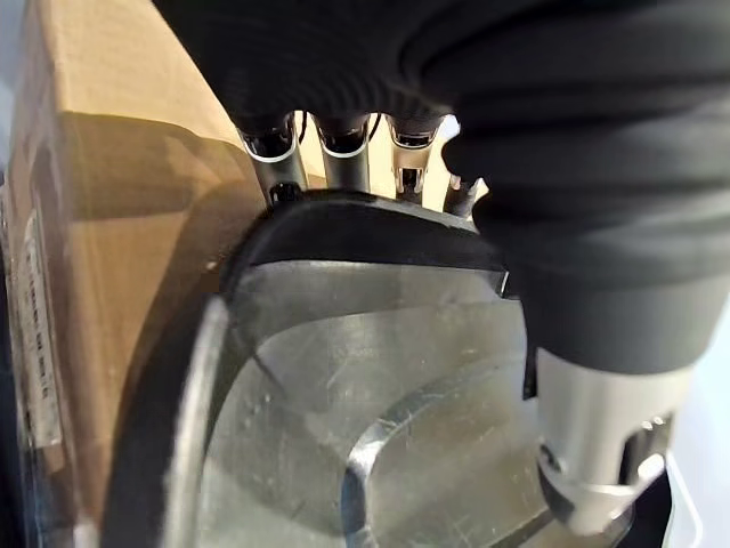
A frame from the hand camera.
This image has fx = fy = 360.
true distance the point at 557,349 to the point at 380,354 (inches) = 3.4
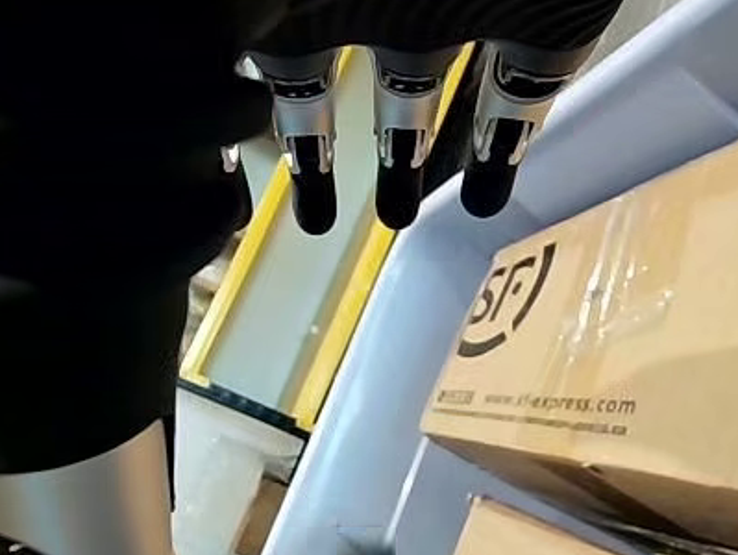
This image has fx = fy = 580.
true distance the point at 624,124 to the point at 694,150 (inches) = 1.3
